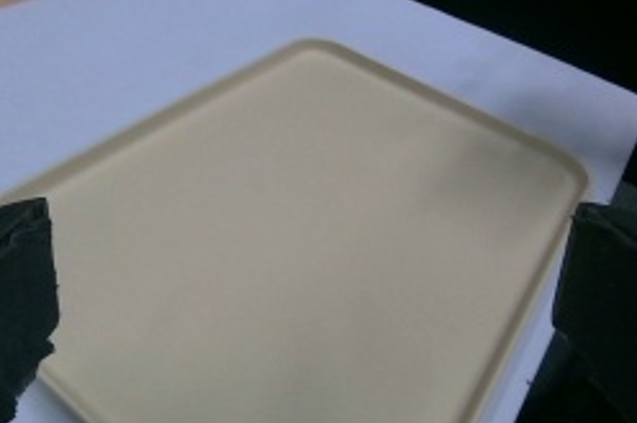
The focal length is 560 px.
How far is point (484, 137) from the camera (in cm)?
44.6
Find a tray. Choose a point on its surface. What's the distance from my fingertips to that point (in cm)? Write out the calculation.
Where the fingertips would meet: at (301, 242), depth ≈ 11.4 cm
Tray: at (309, 229), depth ≈ 34.1 cm
Ahead = object depth − fingertip depth = 34.1 − 11.4 = 22.7 cm
Right of the fingertips ≈ 2.4 cm
Down from the fingertips ≈ 0.7 cm
Total distance = √(ahead² + right² + down²) = √(22.7² + 2.4² + 0.7²) = 22.8 cm
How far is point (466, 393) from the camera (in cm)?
27.4
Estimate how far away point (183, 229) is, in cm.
32.5
